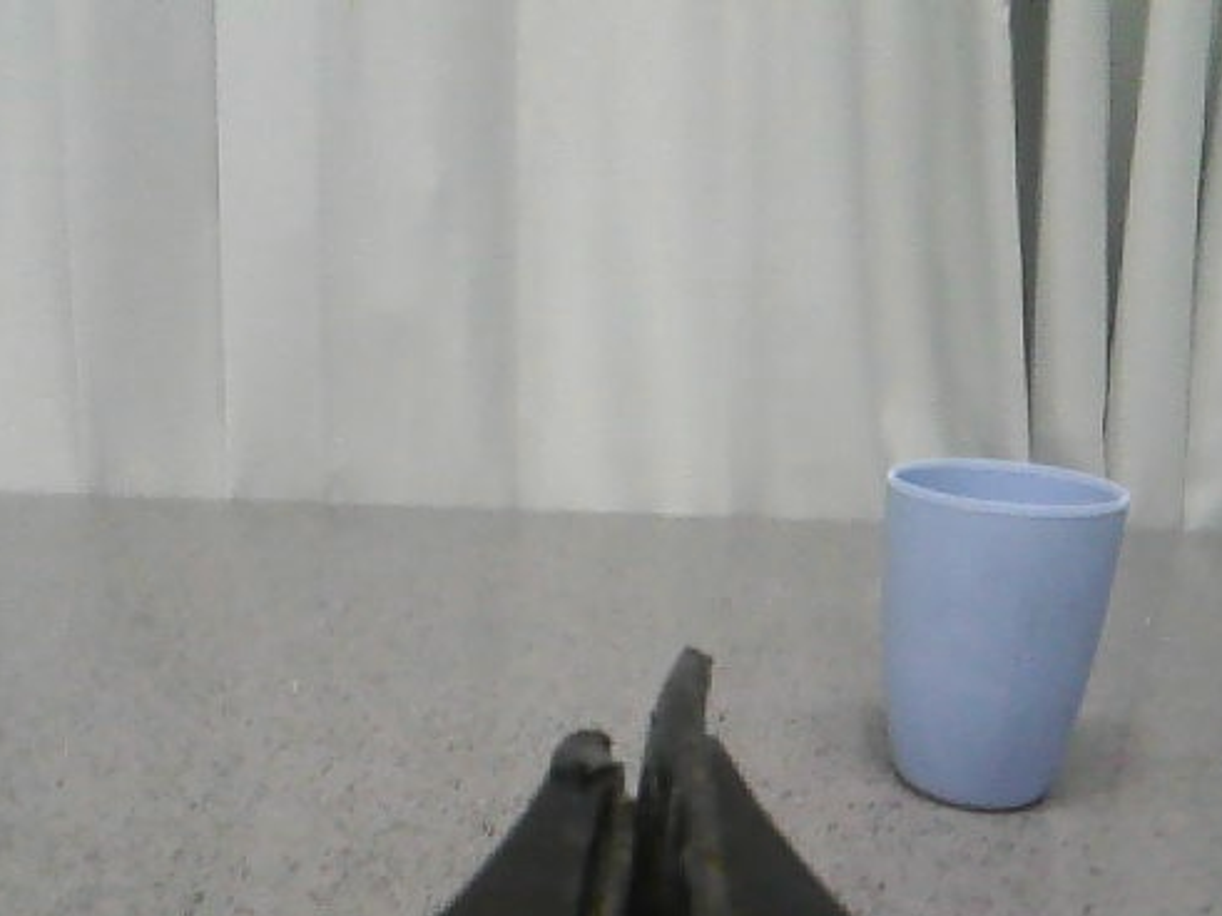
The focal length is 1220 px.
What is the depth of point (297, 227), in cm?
74.2
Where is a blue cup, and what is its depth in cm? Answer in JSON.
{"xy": [1004, 548], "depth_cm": 38.0}
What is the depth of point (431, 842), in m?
0.377
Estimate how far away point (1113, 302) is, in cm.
79.4
